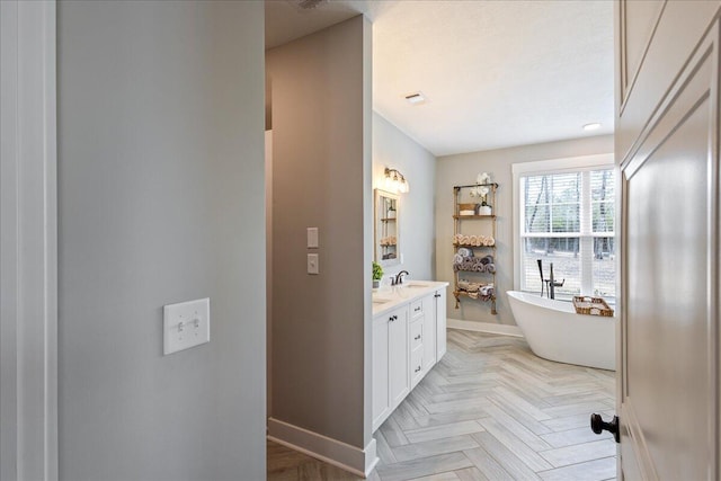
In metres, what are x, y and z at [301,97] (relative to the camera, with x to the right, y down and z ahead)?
(-0.38, -0.92, 2.13)

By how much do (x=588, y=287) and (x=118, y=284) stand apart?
4.95m

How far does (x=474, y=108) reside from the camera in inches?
130

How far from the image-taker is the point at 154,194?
2.60 feet

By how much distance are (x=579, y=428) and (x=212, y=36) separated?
312 cm

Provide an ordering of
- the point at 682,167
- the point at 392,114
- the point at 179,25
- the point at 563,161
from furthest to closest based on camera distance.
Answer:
the point at 563,161, the point at 392,114, the point at 179,25, the point at 682,167

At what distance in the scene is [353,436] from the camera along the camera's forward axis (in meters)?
1.95

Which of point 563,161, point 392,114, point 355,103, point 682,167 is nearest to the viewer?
point 682,167

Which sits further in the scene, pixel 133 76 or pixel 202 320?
pixel 202 320

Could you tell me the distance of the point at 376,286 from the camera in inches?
123

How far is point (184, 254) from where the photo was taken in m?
0.86

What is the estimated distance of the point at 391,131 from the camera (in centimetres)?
377

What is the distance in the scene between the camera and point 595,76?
266 cm

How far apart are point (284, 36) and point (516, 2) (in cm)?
139

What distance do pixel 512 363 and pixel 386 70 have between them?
322 centimetres

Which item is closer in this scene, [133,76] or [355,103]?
[133,76]

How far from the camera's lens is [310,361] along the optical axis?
2096mm

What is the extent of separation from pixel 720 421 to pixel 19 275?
0.89 m

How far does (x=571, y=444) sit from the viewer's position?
7.22ft

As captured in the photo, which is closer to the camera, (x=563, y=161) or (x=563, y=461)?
(x=563, y=461)

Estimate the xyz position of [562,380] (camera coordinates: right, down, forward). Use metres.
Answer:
(1.96, 1.36, 3.20)

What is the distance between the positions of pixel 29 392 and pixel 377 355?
1.88 m

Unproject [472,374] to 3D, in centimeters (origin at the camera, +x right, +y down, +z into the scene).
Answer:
(113, 135, 332)
